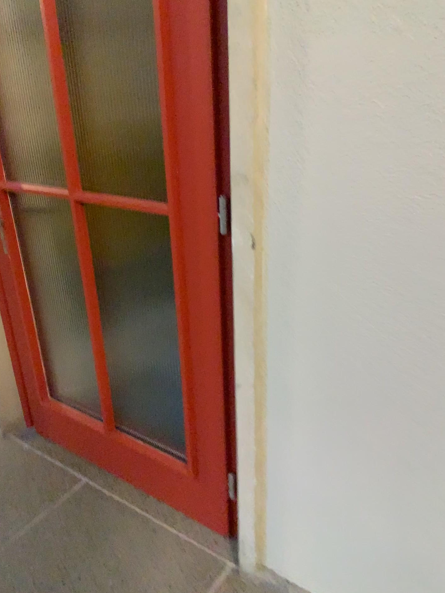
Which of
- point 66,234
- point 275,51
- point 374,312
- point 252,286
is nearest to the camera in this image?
point 275,51

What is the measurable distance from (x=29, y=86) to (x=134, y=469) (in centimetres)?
146

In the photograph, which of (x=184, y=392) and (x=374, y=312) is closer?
(x=374, y=312)

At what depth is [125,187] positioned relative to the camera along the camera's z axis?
122 inches

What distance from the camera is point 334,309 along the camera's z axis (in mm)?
1063

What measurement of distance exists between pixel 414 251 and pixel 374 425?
41 centimetres

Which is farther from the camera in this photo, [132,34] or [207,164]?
[132,34]

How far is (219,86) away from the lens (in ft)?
3.67

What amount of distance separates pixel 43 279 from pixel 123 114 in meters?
1.38

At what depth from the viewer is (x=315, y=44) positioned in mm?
896

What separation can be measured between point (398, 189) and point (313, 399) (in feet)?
1.74

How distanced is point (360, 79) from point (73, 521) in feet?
5.43

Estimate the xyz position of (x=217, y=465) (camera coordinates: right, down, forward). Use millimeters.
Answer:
(-17, 528, 1571)

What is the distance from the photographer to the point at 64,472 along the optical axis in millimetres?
1991

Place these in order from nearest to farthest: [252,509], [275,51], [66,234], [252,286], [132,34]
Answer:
[275,51]
[252,286]
[252,509]
[66,234]
[132,34]

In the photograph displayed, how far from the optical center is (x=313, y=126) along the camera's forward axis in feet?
3.13

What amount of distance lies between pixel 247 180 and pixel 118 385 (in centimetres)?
162

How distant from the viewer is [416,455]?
3.52 ft

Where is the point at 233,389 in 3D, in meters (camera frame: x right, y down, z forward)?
(0.03, 0.26, 1.40)

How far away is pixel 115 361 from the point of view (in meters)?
2.47

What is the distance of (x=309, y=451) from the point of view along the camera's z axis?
4.10ft

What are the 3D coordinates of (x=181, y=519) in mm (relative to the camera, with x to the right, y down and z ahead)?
(-142, 781, 1760)

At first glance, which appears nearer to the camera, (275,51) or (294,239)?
(275,51)
